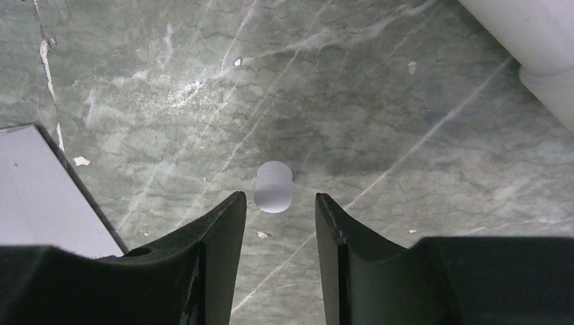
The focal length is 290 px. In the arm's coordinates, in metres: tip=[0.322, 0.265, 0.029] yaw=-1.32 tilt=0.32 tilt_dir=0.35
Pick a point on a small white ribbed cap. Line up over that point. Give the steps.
Small white ribbed cap: at (274, 187)
Spot straight below the gripper: (280, 198)
Error right in the image ~ -0.002 m
Error up in the image ~ 0.007 m
Image right, in the arm's axes = (cos(yaw), sin(yaw)) = (cos(-1.32), sin(-1.32)) = (0.248, -0.969)
Image up, in the arm's axes = (-sin(yaw), cos(yaw)) = (0.969, 0.248)
Move = error right * image right + error up * image up = -0.002 * (0.248, -0.969) + 0.007 * (0.969, 0.248) = (0.006, 0.004) m
New position = tip + move = (0.322, 0.265) + (0.006, 0.004) = (0.328, 0.269) m
Length of the move = sqrt(0.006**2 + 0.004**2) = 0.007 m
Lined up before the move (within 0.02 m)? 0.007 < 0.02, so yes
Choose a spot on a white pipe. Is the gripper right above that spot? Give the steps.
White pipe: at (535, 40)
Spot straight below the gripper: (280, 198)
Error right in the image ~ 0.095 m
Error up in the image ~ 0.077 m
Image right, in the arm's axes = (cos(yaw), sin(yaw)) = (cos(-1.32), sin(-1.32)) = (0.248, -0.969)
Image up, in the arm's axes = (-sin(yaw), cos(yaw)) = (0.969, 0.248)
Move = error right * image right + error up * image up = 0.095 * (0.248, -0.969) + 0.077 * (0.969, 0.248) = (0.098, -0.073) m
New position = tip + move = (0.322, 0.265) + (0.098, -0.073) = (0.420, 0.192) m
Length of the move = sqrt(0.098**2 + (-0.073)**2) = 0.122 m
Lined up (within 0.02 m)? 0.122 >= 0.02, so no
